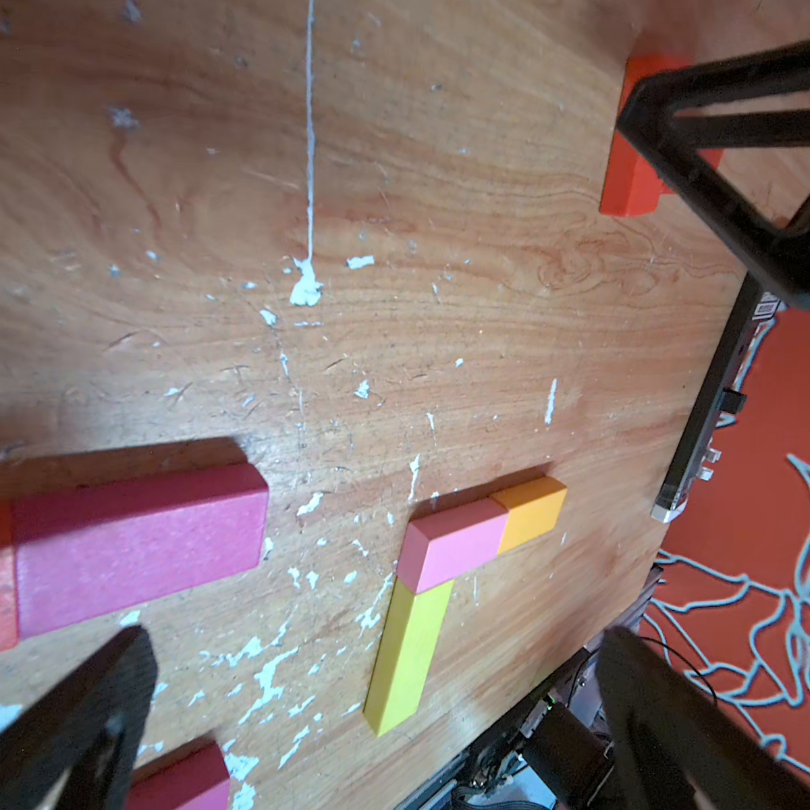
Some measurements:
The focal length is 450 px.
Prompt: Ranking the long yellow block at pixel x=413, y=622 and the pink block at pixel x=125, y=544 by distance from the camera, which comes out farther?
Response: The long yellow block is further.

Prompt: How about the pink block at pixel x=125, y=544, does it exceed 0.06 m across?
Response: nope

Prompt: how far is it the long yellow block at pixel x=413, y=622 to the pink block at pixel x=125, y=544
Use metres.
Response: ~0.150 m

